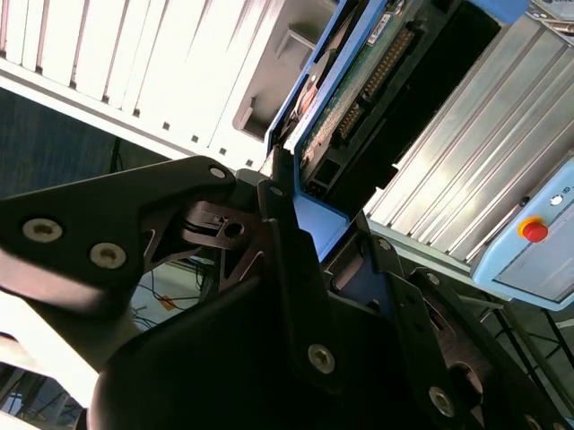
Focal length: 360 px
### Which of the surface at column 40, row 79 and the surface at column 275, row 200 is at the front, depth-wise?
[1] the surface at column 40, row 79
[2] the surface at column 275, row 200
2

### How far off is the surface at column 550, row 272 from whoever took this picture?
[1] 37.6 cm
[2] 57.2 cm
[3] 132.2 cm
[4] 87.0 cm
2

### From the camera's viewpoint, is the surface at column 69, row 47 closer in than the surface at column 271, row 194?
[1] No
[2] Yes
1

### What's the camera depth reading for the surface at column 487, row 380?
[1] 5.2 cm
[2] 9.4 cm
2

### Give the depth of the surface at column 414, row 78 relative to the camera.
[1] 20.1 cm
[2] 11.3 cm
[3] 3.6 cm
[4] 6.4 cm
2

